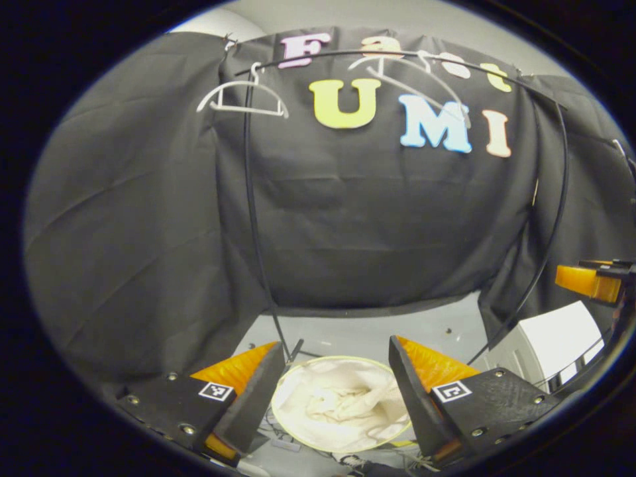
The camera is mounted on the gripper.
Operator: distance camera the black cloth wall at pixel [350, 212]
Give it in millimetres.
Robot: Estimated at 960 millimetres.
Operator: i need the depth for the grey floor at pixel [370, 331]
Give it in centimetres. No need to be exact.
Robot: Estimated at 113 centimetres.
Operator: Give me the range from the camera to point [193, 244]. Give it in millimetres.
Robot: It's 832 millimetres away.
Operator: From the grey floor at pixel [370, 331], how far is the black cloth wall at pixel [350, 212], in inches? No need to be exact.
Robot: Roughly 32 inches in a straight line.
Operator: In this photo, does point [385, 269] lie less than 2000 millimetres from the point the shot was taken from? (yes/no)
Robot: Yes.
